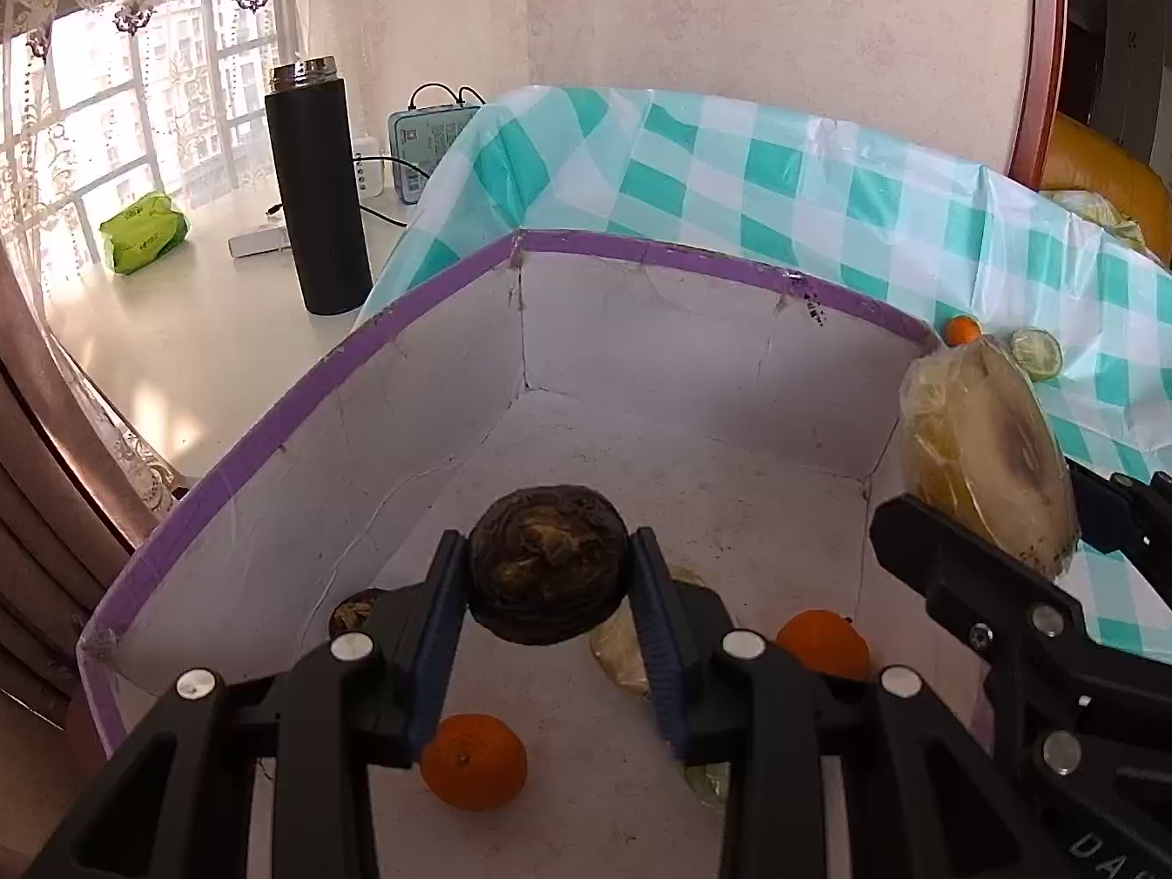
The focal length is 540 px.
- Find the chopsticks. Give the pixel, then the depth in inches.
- I don't see the chopsticks anywhere in the frame.
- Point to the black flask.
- (319, 190)
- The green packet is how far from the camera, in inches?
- 22.2 inches.
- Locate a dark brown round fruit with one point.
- (549, 573)
